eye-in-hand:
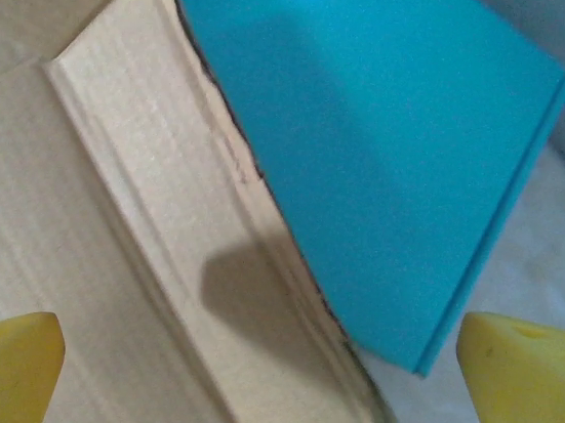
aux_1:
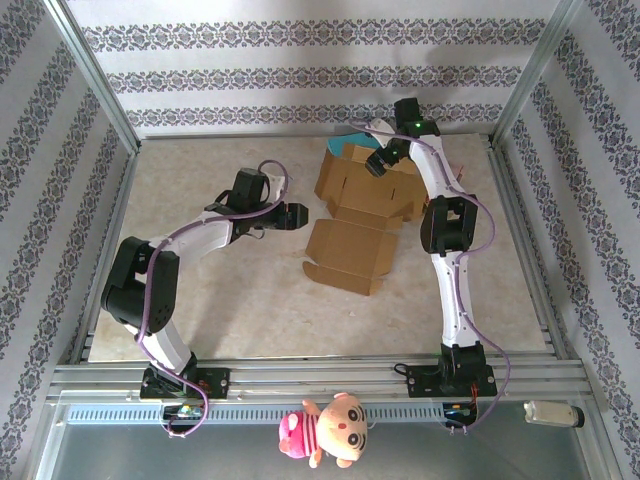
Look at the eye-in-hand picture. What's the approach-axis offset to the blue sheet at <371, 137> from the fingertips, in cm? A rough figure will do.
about 6 cm

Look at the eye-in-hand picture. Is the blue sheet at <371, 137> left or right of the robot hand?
right

